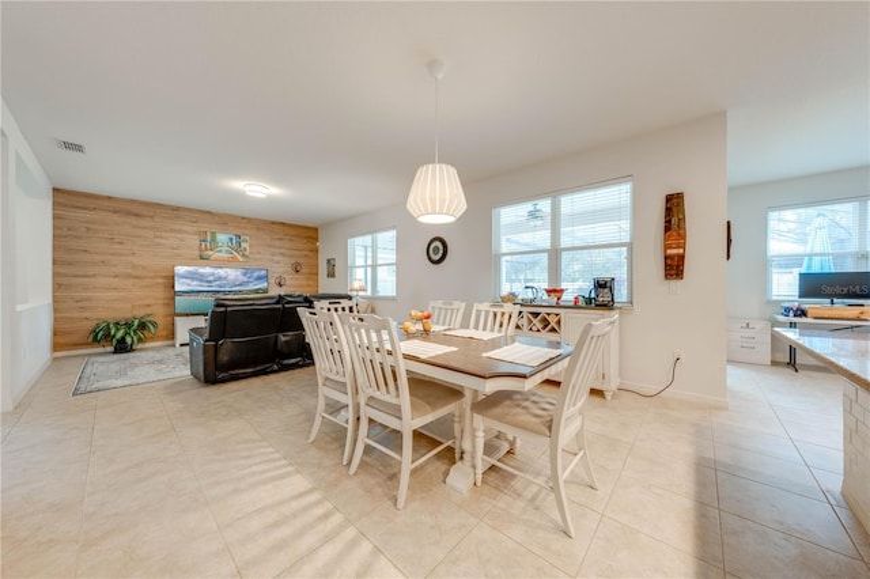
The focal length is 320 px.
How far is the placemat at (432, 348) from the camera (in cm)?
196.2
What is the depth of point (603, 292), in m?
3.25
